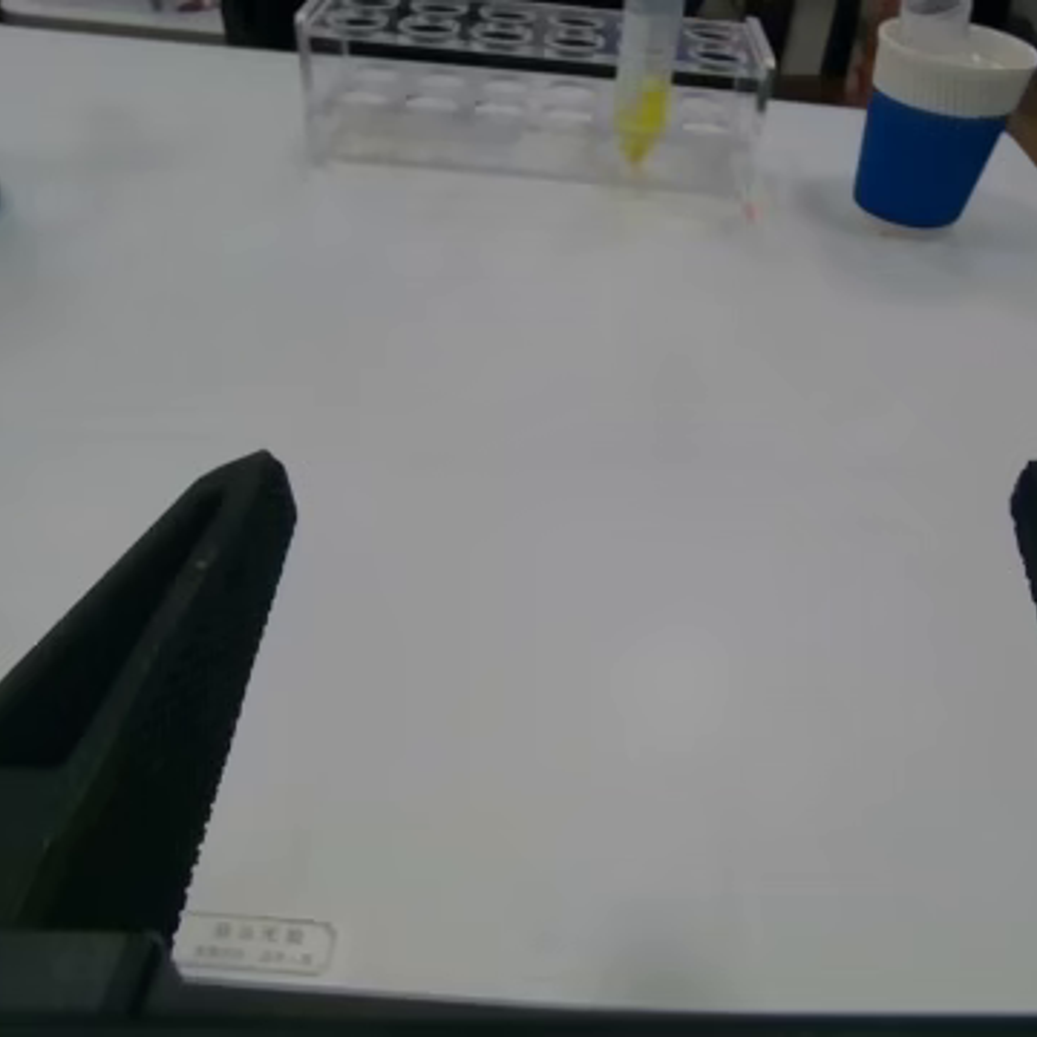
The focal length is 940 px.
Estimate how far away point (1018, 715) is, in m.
0.27
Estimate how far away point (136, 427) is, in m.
0.33
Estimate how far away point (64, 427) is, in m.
0.33
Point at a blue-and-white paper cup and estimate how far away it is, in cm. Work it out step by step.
Location: (946, 96)
Edge pixels: (930, 226), (957, 55)
Span in the image = √((957 - 930)² + (226 - 55)²) = 173 px
Actual span ≈ 8.5 cm
Distance from the camera = focal length × actual span / span in the image = 940 × 8.5 / 173 = 46.2 cm
